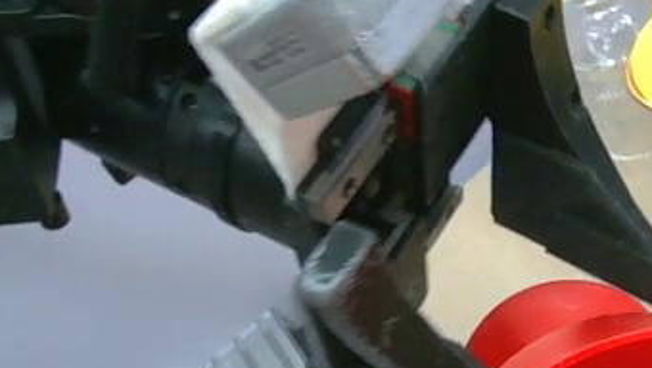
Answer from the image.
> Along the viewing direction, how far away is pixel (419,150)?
~23.1 cm
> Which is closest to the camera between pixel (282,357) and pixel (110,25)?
Pixel (110,25)
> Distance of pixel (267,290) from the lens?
~83.3 cm
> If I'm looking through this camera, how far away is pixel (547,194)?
~27.0 cm
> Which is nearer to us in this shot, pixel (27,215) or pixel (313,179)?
Pixel (313,179)
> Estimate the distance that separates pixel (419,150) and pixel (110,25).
~8.8 cm
